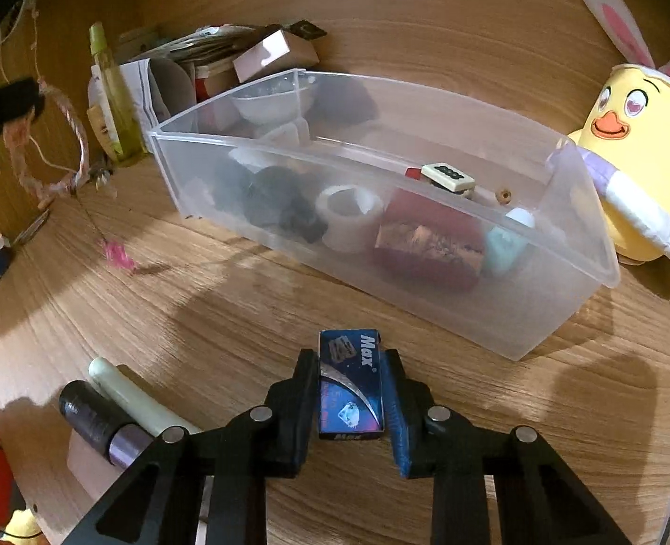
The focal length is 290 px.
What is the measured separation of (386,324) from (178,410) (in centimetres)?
11.2

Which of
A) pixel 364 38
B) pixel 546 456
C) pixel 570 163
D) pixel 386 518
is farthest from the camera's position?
pixel 364 38

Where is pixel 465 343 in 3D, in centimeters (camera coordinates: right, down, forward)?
(6.5, 3.5, 13.1)

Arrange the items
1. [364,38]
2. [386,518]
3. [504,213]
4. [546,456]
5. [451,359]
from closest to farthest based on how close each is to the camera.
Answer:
[546,456] < [386,518] < [451,359] < [504,213] < [364,38]

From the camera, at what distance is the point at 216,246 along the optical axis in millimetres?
184

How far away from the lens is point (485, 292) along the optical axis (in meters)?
0.104

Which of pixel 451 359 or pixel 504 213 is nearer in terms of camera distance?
pixel 451 359

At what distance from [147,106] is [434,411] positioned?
366mm

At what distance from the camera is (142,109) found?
250 millimetres

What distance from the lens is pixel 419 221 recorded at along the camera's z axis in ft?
0.322

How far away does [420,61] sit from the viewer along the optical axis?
0.250m

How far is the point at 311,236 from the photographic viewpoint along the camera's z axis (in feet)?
0.474

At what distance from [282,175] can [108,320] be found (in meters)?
0.148

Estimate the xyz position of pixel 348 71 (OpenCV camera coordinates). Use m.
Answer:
(0.014, -0.244, 0.293)

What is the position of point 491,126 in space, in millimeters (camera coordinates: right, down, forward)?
(120, -115, 181)

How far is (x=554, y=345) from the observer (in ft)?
0.408

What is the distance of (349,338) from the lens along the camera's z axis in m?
0.127

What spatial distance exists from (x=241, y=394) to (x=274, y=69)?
314mm

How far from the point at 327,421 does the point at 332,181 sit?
9.3 centimetres

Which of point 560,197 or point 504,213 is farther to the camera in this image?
point 504,213

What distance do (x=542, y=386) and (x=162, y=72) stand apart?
41.2cm

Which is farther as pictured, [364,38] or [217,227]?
[364,38]

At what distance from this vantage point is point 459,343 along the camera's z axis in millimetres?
132
